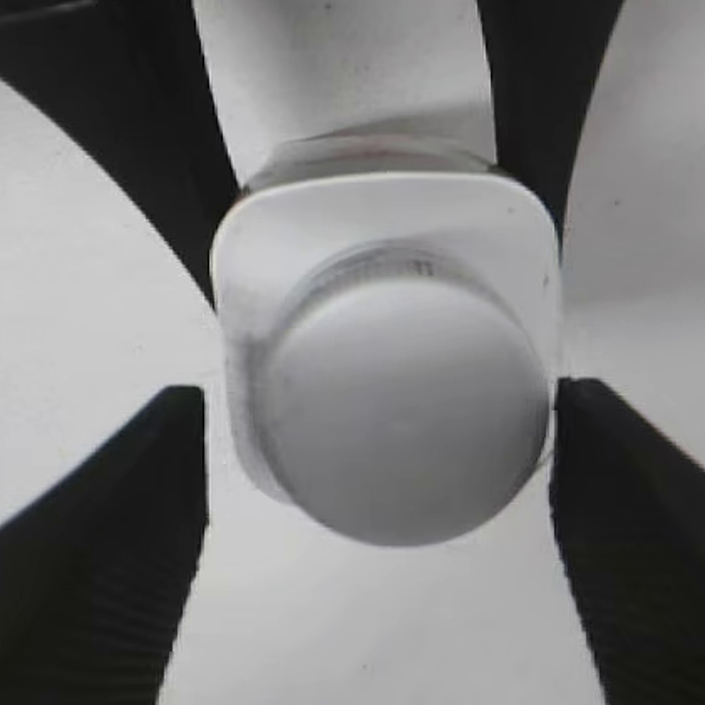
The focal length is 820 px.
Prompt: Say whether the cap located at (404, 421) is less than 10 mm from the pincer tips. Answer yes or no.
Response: no

